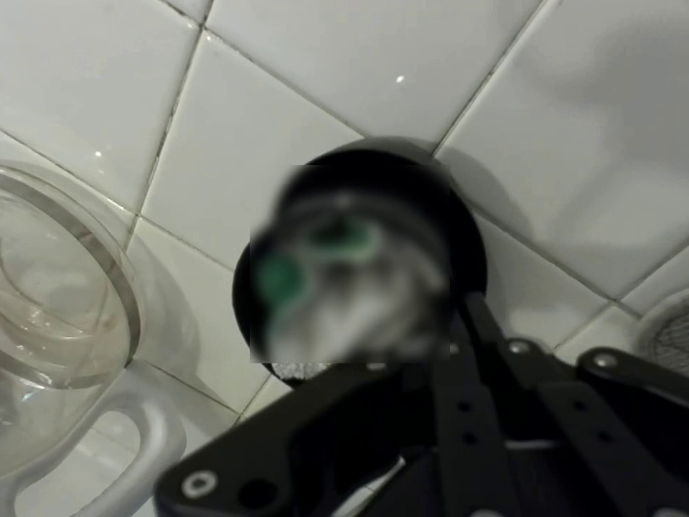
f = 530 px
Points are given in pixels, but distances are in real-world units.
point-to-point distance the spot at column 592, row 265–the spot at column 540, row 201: 4.1 centimeters
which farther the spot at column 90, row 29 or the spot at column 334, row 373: the spot at column 90, row 29
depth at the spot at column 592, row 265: 23.8 centimeters
